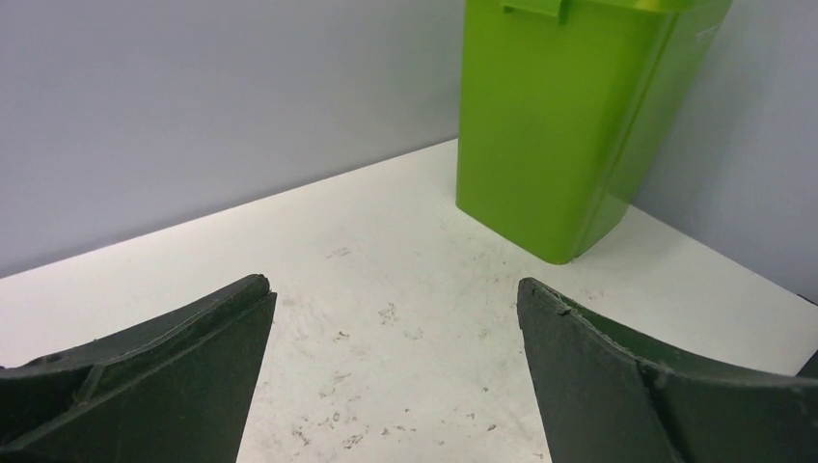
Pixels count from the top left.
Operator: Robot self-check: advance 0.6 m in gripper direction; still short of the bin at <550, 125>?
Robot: no
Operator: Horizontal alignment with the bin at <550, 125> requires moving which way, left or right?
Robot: right
